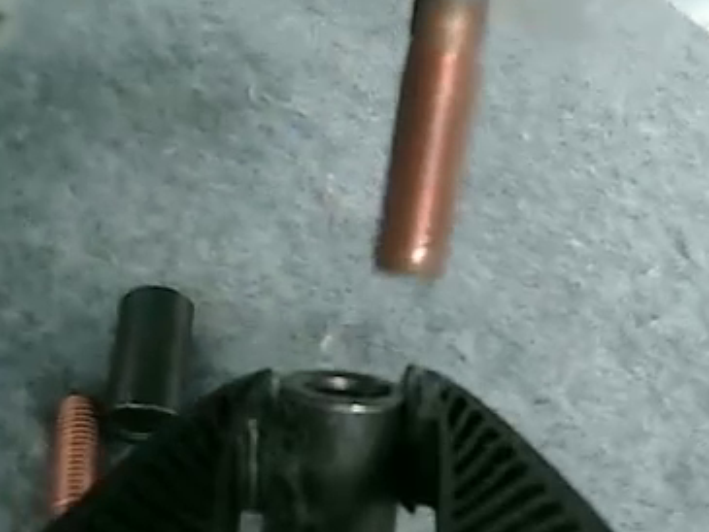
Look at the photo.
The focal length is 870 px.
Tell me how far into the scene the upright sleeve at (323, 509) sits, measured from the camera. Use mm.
~116mm.
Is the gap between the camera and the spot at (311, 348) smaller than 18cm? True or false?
False.
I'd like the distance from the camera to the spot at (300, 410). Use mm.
~115mm.
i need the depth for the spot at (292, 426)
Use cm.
~11.6cm.
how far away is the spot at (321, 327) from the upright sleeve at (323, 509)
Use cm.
~12.4cm.
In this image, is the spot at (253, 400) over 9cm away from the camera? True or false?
True.
